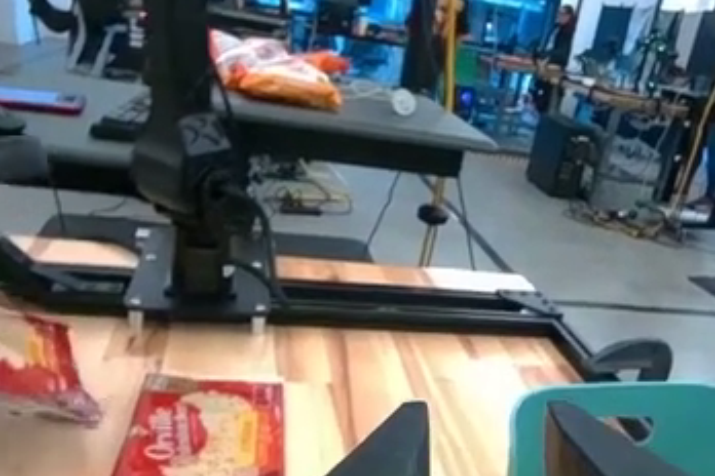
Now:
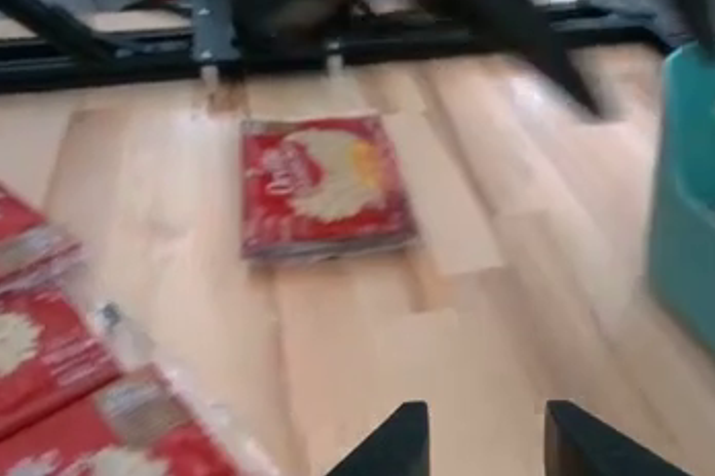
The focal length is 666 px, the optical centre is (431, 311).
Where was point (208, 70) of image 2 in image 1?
[134, 314]
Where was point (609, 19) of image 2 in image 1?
[521, 313]
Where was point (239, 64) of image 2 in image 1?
[165, 313]
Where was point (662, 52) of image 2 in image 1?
[563, 350]
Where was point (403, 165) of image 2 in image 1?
[288, 442]
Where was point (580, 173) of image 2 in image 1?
[461, 469]
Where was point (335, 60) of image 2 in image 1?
[259, 321]
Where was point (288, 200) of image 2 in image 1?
[162, 466]
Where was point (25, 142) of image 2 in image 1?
out of view
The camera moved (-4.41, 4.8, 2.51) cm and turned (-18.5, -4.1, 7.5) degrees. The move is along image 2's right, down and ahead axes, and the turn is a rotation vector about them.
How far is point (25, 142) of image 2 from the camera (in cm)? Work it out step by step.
Match in image 1: out of view, so can't triangulate
Depth by eye ≈ 47.8 cm
